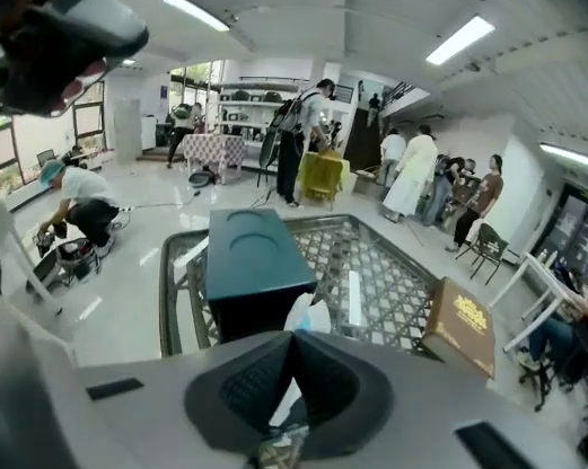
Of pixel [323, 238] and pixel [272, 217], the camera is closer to pixel [272, 217].
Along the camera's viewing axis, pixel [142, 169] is 2909 millimetres out.
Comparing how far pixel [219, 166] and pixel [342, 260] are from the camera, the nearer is pixel [342, 260].
